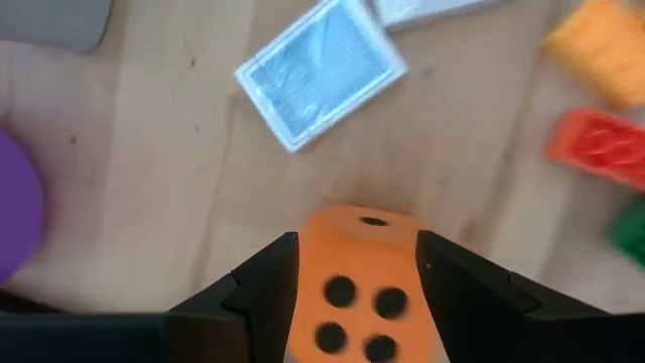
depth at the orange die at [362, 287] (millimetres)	156
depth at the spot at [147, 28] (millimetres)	227
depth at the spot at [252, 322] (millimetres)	61
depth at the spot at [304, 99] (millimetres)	204
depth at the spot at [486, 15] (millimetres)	197
